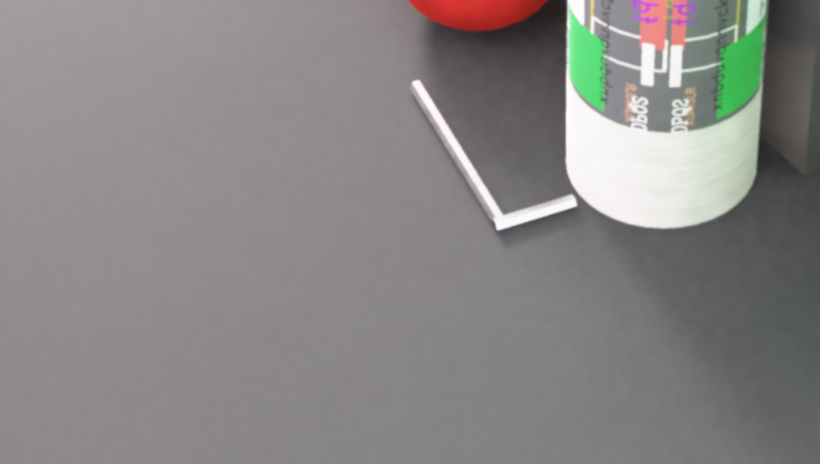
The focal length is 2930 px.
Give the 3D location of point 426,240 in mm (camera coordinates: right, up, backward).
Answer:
(5, -3, -905)

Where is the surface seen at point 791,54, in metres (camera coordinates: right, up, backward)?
(0.117, 0.054, -0.896)

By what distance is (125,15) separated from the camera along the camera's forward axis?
0.986 meters

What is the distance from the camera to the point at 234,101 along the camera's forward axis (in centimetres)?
95.3

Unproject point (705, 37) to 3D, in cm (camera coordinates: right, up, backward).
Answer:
(8.6, 5.7, -85.2)

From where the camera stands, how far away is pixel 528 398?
33.71 inches

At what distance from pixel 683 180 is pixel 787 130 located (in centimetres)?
4.6

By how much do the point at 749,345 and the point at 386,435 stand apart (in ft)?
0.369

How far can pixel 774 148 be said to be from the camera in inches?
36.56

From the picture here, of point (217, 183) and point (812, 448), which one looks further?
point (217, 183)

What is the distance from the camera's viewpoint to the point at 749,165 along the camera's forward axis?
90.8cm

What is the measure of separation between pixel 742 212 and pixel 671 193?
28 mm

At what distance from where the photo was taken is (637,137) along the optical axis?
2.891ft

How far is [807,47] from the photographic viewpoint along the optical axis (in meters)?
0.886

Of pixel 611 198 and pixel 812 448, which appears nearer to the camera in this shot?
pixel 812 448

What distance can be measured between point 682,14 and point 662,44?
1.3 centimetres

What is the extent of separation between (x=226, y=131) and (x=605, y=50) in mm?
142

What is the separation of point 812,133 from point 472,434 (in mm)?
152

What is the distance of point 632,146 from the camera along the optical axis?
0.884m

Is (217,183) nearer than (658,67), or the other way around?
(658,67)

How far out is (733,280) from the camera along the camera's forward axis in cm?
88.8
